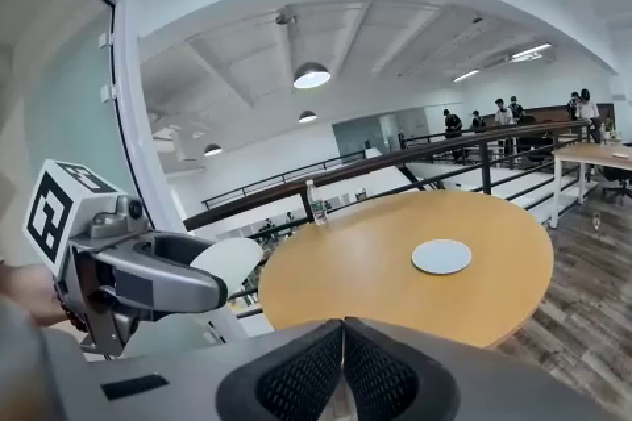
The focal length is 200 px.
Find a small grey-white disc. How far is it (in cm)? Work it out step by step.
Position in the image: (440, 257)
Opposite edges: (411, 257), (472, 257)
Size in pixels = 472 - 411 = 61 px
True size ≈ 16.2 cm
Distance from the camera = focal length * true size / size in pixels = 200 * 16.2 / 61 = 53.1 cm
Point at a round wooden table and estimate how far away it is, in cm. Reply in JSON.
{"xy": [374, 262], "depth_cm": 58.0}
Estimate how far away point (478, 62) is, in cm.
497.3
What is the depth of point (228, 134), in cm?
558.9
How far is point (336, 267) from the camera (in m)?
0.610
